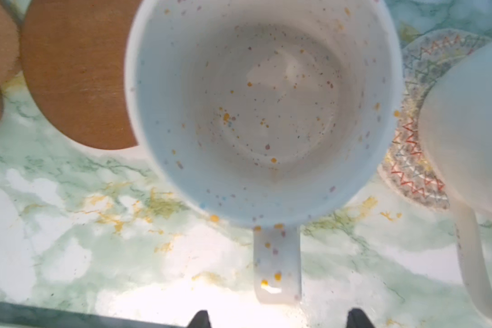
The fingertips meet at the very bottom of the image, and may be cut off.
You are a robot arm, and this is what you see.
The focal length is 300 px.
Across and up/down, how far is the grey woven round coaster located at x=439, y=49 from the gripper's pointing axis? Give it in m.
0.101 right and 0.058 up

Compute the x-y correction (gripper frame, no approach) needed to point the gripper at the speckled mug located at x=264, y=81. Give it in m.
0.005 left and 0.041 up

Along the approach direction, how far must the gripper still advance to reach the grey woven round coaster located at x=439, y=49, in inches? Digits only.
5.2

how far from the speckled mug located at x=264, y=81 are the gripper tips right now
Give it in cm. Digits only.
13.1

